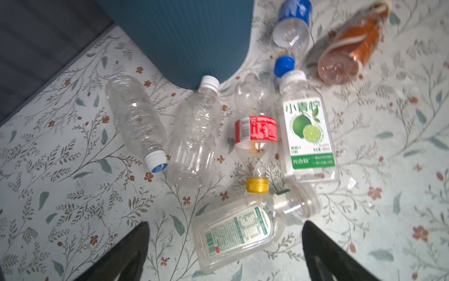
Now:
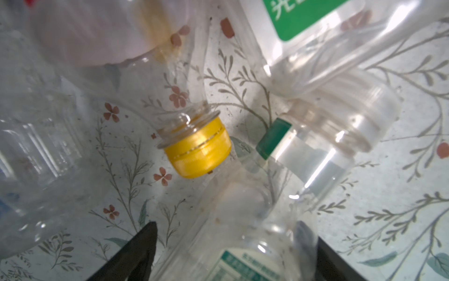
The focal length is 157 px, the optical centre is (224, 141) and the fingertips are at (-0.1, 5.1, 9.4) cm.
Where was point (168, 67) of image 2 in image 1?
[251, 156]
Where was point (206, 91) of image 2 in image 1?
[261, 171]
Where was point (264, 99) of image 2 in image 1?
[281, 184]
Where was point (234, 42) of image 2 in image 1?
[277, 161]
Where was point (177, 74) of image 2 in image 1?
[253, 160]
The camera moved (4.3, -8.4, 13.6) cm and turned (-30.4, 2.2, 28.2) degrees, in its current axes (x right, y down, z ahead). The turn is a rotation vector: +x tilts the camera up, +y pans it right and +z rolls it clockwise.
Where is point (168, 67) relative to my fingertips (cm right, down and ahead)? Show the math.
Match in image 1: (251, 156)
Lens distortion: small
Without the rotation = (251, 156) rotated by (30.4, -2.2, -28.2) degrees = (230, 56)
Shift in x = 230 - 168 = 62 px
Pixels from centre = 230 - 224 = 6 px
Depth = (focal length × move right - pixels from centre × move ahead) / shift = (157 × 4.3 - 6 × 13.6) / 62 = (675.1 - 81.6) / 62 = 593.5 / 62 = 9.6 cm
Right of the camera ≈ -3.4 cm
Down from the camera ≈ -4.2 cm
From the fingertips = (right, down, depth) - fingertips = (-3.4, -4.2, 9.6) - (-0.1, 5.1, 9.4) = (-3.3, -9.3, 0.2) cm
Between the fingers? no
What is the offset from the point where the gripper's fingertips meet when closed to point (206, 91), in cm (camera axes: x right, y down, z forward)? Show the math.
Match in image 1: (261, 171)
Lens distortion: small
Without the rotation = (261, 171) rotated by (30.4, -2.2, -28.2) degrees = (246, 67)
Shift in x = 246 - 206 = 40 px
Pixels from centre = 246 - 224 = 22 px
Depth = (focal length × move right - pixels from centre × move ahead) / shift = (157 × 4.3 - 22 × 13.6) / 40 = (675.1 - 299.2) / 40 = 375.9 / 40 = 9.4 cm
Right of the camera ≈ -1.1 cm
Down from the camera ≈ -2.8 cm
From the fingertips = (right, down, depth) - fingertips = (-1.1, -2.8, 9.4) - (-0.1, 5.1, 9.4) = (-1.0, -7.9, 0.0) cm
Between the fingers? no
